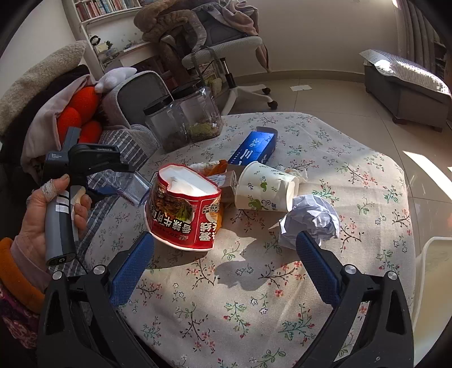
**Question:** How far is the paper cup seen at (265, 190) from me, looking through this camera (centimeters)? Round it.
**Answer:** 23 cm.

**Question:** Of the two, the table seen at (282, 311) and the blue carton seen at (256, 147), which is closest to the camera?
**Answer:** The table.

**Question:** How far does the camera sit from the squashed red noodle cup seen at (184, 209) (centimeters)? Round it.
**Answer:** 21 cm.

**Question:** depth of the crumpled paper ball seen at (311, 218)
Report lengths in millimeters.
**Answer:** 152 mm.

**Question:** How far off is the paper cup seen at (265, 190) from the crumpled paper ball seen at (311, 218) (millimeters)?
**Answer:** 91 mm.

